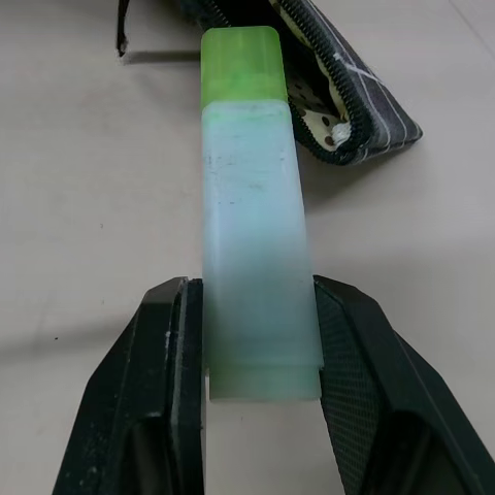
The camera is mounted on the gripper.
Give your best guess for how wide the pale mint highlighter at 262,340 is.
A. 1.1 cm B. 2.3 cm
B.
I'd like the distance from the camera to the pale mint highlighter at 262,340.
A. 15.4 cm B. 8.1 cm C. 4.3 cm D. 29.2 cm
B.
